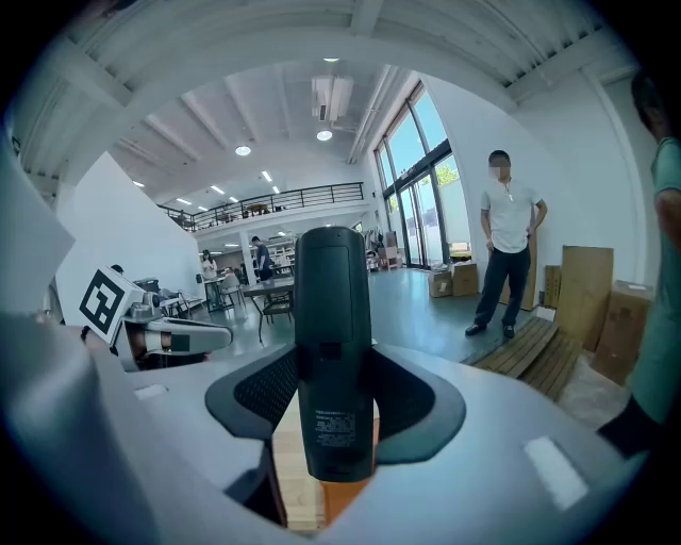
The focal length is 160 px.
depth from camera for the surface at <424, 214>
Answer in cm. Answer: about 342 cm
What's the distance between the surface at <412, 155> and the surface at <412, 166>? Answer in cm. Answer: about 29 cm
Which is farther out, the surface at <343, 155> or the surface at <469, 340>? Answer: the surface at <343, 155>
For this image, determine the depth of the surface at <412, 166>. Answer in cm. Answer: about 323 cm
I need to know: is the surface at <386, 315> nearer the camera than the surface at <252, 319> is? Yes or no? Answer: yes
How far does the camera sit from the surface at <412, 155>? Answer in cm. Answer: about 319 cm
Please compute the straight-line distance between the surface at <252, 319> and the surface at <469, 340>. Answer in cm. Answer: about 294 cm
